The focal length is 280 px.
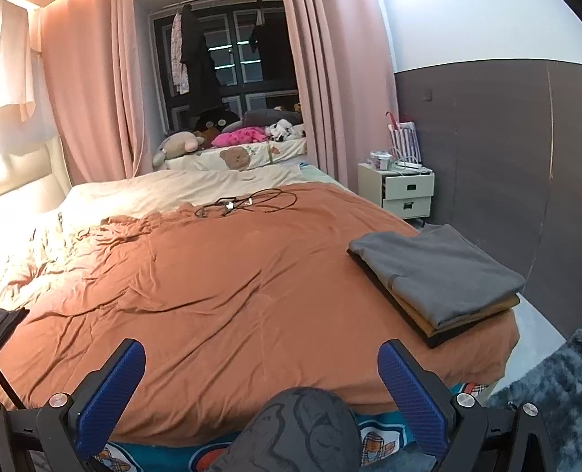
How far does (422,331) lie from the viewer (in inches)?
16.01

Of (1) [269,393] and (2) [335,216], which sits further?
(2) [335,216]

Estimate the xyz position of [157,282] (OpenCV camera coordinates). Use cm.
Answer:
(-30.1, 10.2, 59.5)

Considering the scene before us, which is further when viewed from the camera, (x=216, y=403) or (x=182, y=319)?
(x=182, y=319)

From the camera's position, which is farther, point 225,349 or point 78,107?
point 78,107

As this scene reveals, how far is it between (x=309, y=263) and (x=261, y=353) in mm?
268

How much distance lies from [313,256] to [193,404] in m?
0.420

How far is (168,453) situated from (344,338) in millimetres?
359

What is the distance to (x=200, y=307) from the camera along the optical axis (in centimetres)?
51.1

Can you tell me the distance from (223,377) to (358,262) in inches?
14.73

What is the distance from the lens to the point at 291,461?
0.211m

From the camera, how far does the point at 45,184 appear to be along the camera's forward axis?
122.5 cm

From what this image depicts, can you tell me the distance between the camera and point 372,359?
1.260ft

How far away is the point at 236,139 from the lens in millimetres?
1850

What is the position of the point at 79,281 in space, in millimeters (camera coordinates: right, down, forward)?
(-585, 118, 636)

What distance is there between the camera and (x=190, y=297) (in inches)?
21.16

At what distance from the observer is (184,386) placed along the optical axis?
34.9 cm

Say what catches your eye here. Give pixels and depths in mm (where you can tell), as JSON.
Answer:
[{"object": "dark shaggy rug", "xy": [557, 407]}, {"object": "brown bedspread", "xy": [219, 282], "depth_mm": 581}, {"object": "white nightstand", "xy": [407, 189]}, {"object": "knee", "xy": [301, 429], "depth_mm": 246}]
